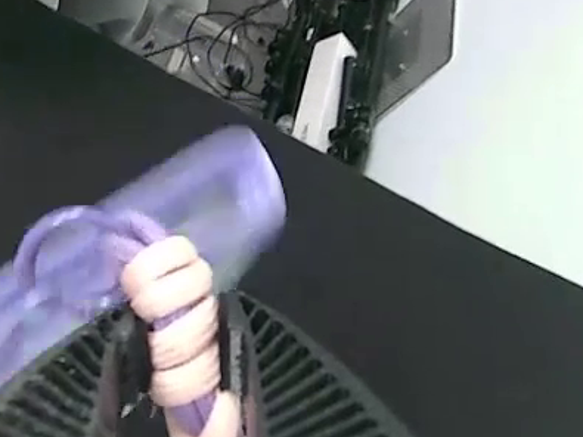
Between the point at [139, 369] and the point at [414, 236], the more distant from the lens is the point at [414, 236].
The point at [375, 303] has a depth from the camera of 461 mm.
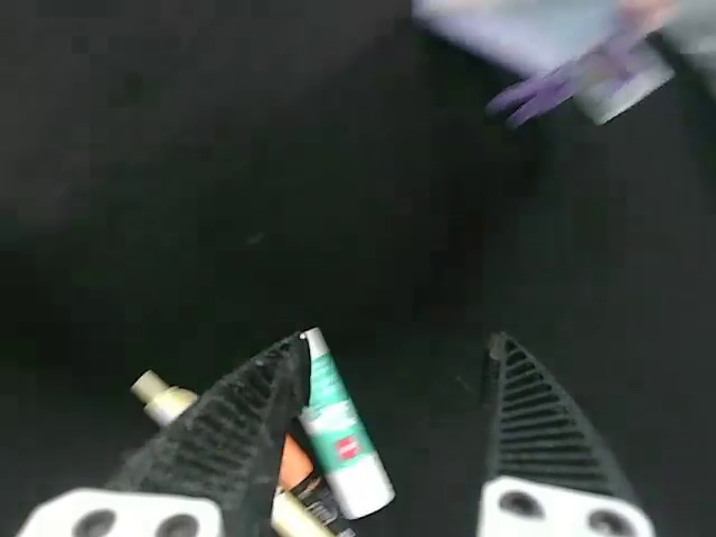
The point at [364, 352] has a depth from the camera of 247 mm.
